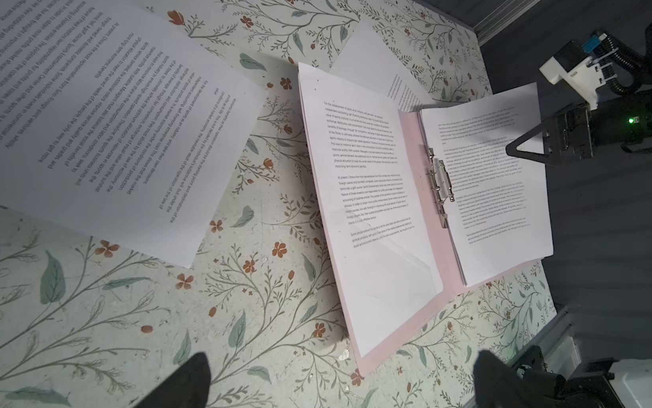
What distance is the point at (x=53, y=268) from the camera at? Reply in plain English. I'd say 20.8 centimeters.
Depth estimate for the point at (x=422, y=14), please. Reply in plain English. 58.3 centimeters from the camera.
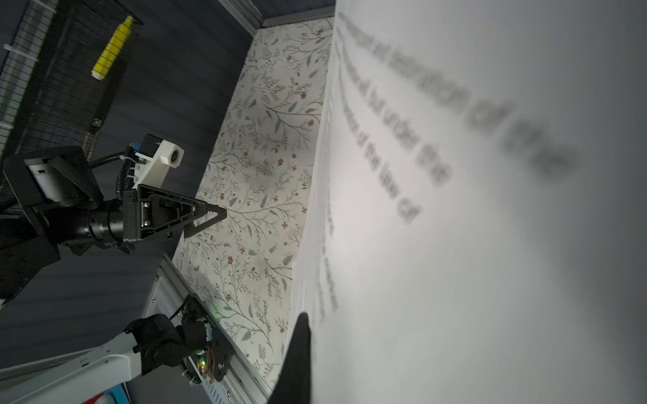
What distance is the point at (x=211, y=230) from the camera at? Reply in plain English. I'd say 60.4 centimeters.
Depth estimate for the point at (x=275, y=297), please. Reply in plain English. 44.6 centimeters from the camera.
